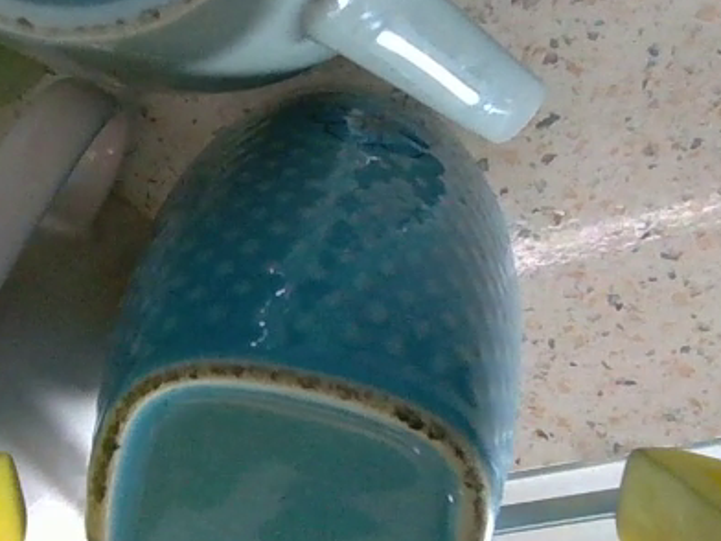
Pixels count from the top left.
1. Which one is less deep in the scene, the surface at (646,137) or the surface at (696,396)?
The surface at (646,137).
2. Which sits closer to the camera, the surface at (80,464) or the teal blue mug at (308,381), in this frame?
The teal blue mug at (308,381).
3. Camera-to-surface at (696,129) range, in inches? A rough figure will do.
7 in.
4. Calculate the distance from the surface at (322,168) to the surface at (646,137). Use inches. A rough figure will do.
4 in.
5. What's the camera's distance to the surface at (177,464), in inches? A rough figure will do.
3 in.
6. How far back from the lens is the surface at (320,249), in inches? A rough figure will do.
4 in.
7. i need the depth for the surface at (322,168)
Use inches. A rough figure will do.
4 in.
